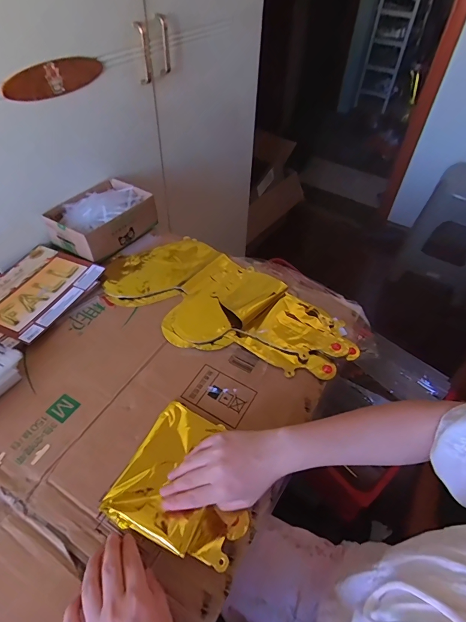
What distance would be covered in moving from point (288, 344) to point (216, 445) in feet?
0.741

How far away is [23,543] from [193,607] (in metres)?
0.194

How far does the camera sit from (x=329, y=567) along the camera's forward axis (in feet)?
1.638

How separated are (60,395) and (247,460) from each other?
283 millimetres

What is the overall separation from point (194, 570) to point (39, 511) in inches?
7.37

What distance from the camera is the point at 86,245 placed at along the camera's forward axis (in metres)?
0.668

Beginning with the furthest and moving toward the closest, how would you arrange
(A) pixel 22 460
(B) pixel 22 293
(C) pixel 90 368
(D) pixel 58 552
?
(B) pixel 22 293
(C) pixel 90 368
(A) pixel 22 460
(D) pixel 58 552

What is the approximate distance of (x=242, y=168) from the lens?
1282 millimetres

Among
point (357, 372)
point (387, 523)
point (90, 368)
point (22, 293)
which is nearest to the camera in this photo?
point (90, 368)

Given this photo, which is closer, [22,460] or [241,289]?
[22,460]

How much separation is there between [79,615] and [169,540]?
9.5cm

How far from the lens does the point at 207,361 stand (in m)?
0.556

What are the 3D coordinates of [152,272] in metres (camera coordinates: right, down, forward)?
(-0.153, -0.072, 0.685)

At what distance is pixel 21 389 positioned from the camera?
510mm

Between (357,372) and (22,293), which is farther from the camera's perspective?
(357,372)

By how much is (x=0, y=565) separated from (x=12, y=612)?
0.047 metres

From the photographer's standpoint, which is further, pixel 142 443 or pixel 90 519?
pixel 142 443

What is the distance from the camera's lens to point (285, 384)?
0.541 m

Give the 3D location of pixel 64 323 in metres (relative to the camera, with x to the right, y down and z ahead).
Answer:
(-0.279, 0.020, 0.599)

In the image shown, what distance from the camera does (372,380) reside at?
871 millimetres

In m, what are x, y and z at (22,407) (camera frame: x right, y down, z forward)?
(-0.288, 0.131, 0.494)

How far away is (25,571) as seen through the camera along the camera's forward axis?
0.371m

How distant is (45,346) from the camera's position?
1.840 ft
